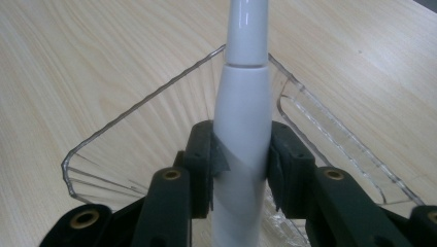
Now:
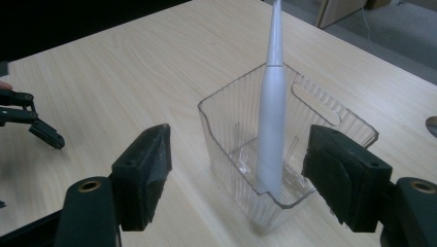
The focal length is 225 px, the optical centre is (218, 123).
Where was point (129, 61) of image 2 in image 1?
[45, 17]
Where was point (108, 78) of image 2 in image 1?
[11, 47]
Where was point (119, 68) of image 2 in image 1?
[28, 29]
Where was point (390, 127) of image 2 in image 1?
[430, 126]
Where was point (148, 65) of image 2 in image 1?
[74, 24]
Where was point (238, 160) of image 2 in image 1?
hidden
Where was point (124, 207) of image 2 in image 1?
on the gripper
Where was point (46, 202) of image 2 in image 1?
out of view
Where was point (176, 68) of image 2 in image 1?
[116, 28]
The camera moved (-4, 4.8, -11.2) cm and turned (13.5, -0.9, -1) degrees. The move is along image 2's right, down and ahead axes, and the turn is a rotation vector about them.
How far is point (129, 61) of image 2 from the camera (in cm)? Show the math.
In image 1: (45, 17)
Lens distortion: small
With the camera's turn undone = (45, 17) rotated by (-13.5, 0.9, 1) degrees = (65, 74)
Shift in x = 65 − 129 = -64 px
Pixels from centre = 65 − 218 = -153 px
Depth = (focal length × move right − pixels from centre × move ahead) / shift = (225 × (-4) − (-153) × (-11.2)) / (-64) = (-900 − 1713.6) / (-64) = -2613.6 / (-64) = 40.8 cm
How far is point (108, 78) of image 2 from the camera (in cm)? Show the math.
In image 1: (11, 47)
Lens distortion: small
With the camera's turn undone = (11, 47) rotated by (-13.5, 0.9, 1) degrees = (28, 100)
Shift in x = 28 − 108 = -80 px
Pixels from centre = 28 − 218 = -190 px
Depth = (focal length × move right − pixels from centre × move ahead) / shift = (225 × (-4) − (-190) × (-11.2)) / (-80) = (-900 − 2128) / (-80) = -3028 / (-80) = 37.9 cm
